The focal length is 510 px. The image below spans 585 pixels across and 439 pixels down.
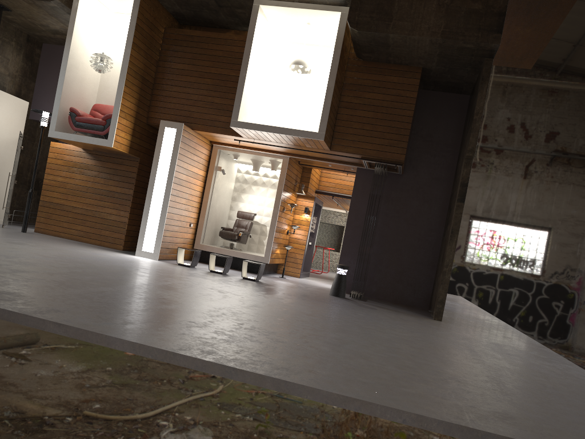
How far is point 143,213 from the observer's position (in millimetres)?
11316

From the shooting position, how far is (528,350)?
314 inches

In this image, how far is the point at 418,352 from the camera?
582cm

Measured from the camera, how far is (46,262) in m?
7.47

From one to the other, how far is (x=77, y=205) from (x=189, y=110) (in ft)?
11.8

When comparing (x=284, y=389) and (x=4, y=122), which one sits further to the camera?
(x=4, y=122)

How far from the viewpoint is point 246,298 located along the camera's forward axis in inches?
302

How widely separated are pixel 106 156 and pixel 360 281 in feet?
21.9

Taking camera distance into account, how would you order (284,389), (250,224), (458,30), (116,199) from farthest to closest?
(250,224) → (116,199) → (458,30) → (284,389)

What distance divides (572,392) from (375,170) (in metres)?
6.67

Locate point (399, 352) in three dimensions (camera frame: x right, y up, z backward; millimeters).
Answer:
(1175, -1192, -5578)

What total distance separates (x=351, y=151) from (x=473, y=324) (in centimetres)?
442

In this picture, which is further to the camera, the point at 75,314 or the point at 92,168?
the point at 92,168

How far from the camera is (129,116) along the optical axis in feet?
36.7

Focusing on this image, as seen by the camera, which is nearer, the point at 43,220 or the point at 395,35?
the point at 395,35

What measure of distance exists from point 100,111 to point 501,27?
867cm

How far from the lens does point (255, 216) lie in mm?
13917

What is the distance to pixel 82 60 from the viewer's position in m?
11.5

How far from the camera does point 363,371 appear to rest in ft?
14.4

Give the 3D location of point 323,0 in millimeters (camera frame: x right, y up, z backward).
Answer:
(602, 4805, -9972)

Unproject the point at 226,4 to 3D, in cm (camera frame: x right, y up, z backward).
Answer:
(-143, 520, -1098)

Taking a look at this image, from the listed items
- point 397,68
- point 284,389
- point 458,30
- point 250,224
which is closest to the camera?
point 284,389

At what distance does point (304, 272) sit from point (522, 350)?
295 inches
